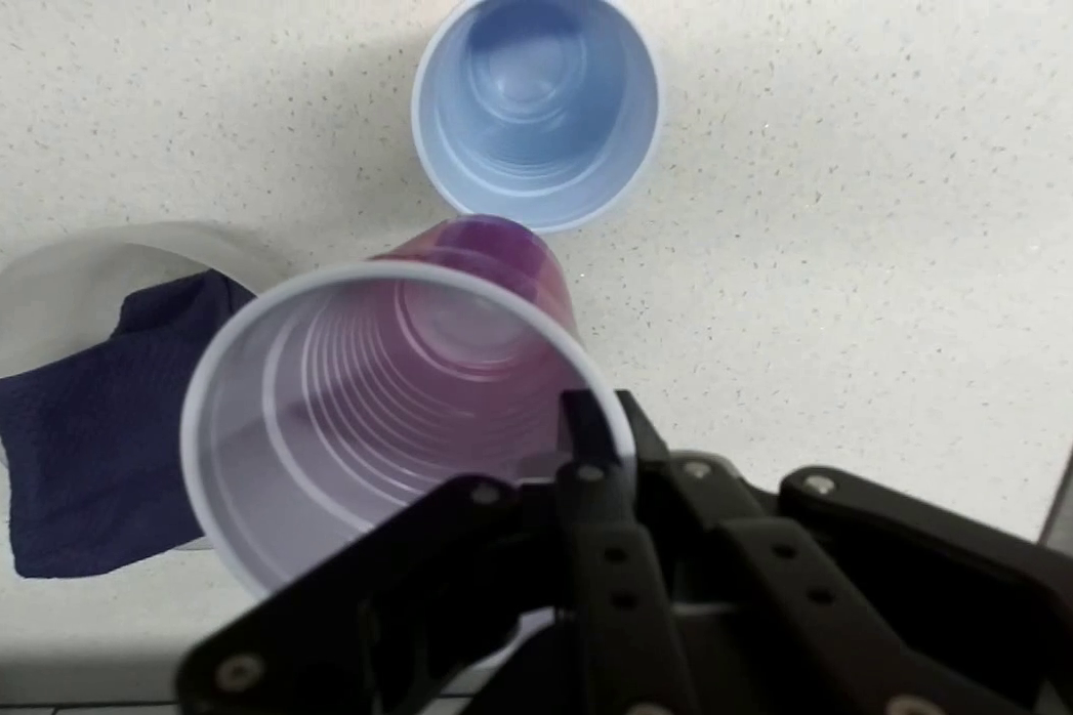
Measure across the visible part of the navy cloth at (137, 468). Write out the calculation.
Physical span ≈ 13.6 cm
Opposite edges: (118, 324), (150, 555)
Span in the image = sqrt((150 - 118)^2 + (555 - 324)^2) = 233 px
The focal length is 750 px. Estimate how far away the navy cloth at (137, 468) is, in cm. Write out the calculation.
Depth = focal length * physical span / span in the image = 750 * 13.6 / 233 = 43.8 cm
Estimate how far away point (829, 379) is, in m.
0.468
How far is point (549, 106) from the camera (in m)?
0.385
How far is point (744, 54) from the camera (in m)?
0.380
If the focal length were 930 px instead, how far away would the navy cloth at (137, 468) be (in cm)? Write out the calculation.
Depth = focal length * physical span / span in the image = 930 * 13.6 / 233 = 54.3 cm
